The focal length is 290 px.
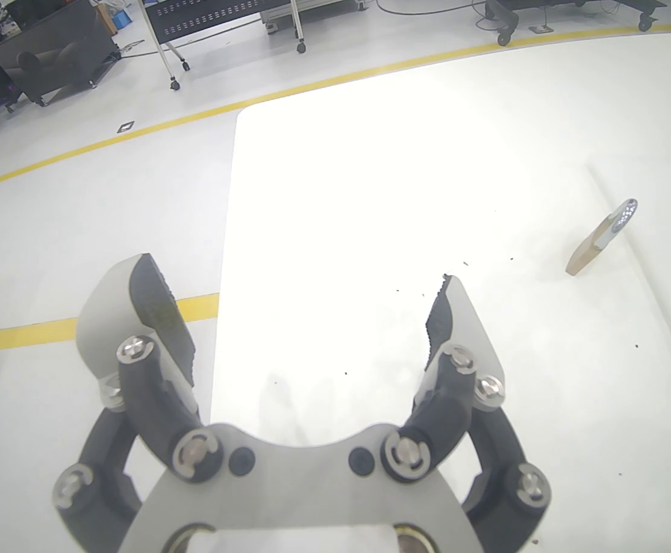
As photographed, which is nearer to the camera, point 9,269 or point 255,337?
point 255,337

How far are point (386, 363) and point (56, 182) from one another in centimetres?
250.3

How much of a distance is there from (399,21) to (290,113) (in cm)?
246.0

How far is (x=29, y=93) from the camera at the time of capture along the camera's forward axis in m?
2.445

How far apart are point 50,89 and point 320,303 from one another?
4.183 m

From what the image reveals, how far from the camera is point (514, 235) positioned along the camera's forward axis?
262mm

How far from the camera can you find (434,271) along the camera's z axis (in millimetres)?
252

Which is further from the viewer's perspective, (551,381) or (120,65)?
(120,65)

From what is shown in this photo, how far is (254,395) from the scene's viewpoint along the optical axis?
0.213 metres

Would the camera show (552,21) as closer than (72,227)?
No

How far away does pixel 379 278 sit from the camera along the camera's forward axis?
25.4cm

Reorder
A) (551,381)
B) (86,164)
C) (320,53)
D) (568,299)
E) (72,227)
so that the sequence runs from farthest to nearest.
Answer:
(320,53)
(86,164)
(72,227)
(568,299)
(551,381)

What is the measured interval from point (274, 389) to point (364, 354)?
0.237 ft

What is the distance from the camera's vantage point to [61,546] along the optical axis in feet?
2.276

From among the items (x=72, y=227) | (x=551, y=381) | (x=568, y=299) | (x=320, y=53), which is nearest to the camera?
(x=551, y=381)

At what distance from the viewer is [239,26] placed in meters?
2.599

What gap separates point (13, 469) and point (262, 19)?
128.05 inches

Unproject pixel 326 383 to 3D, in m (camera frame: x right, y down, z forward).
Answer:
(-0.007, 0.079, 0.214)

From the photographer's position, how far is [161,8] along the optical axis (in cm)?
170.3

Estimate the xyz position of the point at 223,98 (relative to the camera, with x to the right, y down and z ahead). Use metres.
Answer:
(-0.772, -1.242, 1.862)

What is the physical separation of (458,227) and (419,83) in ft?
0.852

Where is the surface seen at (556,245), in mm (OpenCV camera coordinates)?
(187, -26, 253)

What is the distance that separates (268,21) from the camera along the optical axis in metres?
2.297
